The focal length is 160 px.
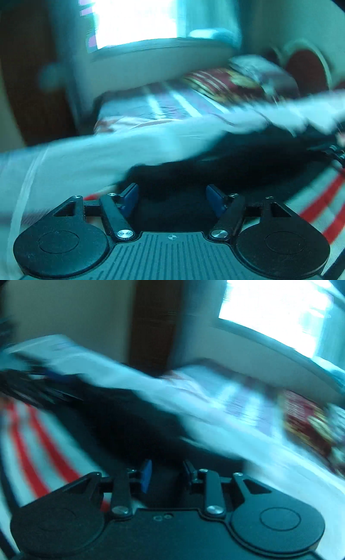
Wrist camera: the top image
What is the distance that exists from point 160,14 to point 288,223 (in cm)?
194.0

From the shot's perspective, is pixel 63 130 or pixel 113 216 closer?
pixel 113 216

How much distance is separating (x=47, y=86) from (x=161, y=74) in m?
1.232

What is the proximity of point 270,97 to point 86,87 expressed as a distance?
1.655 m

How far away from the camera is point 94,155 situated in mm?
202

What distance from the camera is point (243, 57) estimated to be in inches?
58.11

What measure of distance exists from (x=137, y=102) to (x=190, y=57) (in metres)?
0.893

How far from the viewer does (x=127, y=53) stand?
4.335 feet

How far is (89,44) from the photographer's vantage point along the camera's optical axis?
1.136 metres

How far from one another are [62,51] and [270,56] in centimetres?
231.8

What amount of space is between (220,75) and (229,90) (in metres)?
0.260

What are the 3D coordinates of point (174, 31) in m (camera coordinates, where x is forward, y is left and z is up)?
(1.399, 0.001, 1.299)

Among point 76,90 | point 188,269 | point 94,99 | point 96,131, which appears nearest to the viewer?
point 188,269

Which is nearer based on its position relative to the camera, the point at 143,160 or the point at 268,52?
the point at 143,160

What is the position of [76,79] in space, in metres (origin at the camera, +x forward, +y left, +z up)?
(1.154, 0.876, 0.633)

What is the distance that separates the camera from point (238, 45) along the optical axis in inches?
60.67

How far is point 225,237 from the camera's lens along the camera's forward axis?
0.062 meters

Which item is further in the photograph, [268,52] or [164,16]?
[268,52]

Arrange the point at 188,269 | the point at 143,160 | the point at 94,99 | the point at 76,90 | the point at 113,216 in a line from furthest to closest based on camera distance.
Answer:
1. the point at 94,99
2. the point at 76,90
3. the point at 143,160
4. the point at 113,216
5. the point at 188,269

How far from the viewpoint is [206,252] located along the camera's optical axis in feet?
0.174

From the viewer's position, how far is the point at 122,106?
1.070m

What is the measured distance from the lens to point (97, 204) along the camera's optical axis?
0.299 feet

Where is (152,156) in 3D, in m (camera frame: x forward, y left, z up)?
(0.197, 0.026, -0.007)
